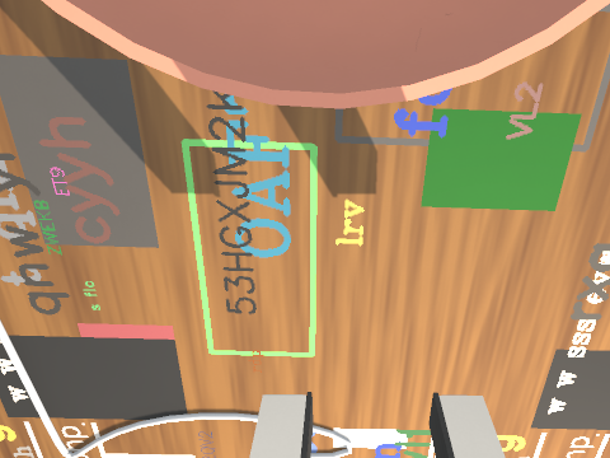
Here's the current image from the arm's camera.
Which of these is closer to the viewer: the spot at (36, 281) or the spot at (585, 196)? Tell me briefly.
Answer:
The spot at (585, 196).
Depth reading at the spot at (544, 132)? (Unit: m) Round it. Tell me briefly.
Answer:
0.15 metres.
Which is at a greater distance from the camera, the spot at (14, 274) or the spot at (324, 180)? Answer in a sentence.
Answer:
The spot at (14, 274) is farther.
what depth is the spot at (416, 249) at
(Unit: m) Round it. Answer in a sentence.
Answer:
I'd say 0.17 metres.
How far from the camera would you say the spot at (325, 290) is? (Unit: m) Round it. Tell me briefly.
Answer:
0.18 metres.
